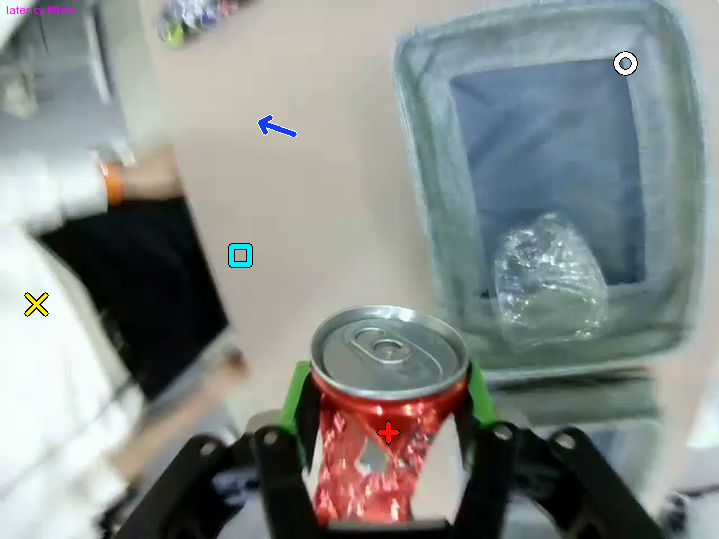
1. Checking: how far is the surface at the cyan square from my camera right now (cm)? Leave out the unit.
45.7
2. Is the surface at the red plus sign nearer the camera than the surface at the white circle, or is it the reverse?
surface at the red plus sign
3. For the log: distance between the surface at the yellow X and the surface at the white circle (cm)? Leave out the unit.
60.1
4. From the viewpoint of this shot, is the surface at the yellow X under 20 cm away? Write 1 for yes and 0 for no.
0
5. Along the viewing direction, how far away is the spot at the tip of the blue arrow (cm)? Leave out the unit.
38.3
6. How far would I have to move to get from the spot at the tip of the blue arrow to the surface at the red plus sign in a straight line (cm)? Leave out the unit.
35.0
